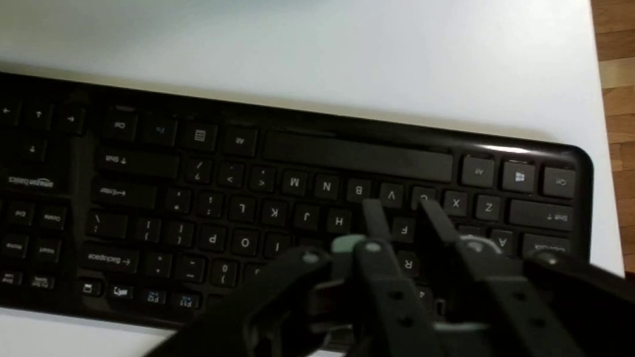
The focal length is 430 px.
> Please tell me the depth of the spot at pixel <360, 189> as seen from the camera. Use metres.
about 0.255 m
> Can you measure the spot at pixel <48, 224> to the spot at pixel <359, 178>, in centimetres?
about 18.4 cm
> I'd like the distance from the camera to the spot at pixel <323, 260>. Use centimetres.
about 12.1 cm
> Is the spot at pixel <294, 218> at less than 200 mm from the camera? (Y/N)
N
